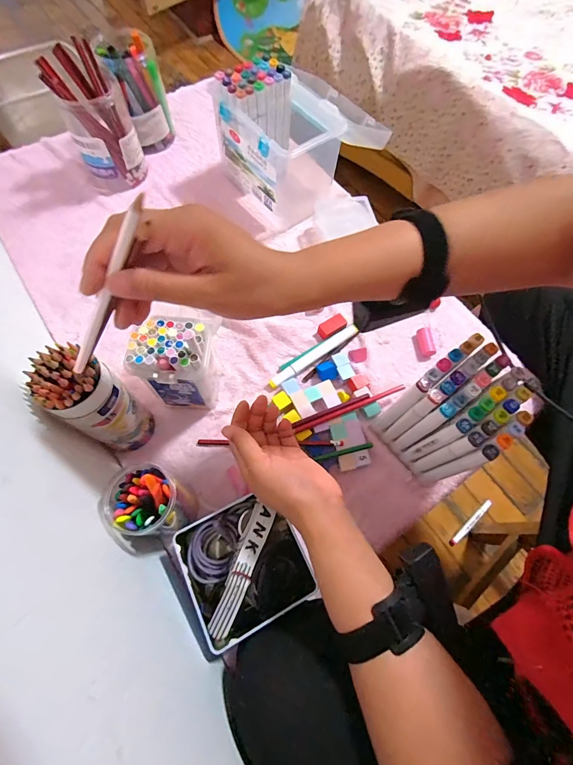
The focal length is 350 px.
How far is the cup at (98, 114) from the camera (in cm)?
56.6
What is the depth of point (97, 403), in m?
0.360
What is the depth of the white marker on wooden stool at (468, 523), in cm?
89.4
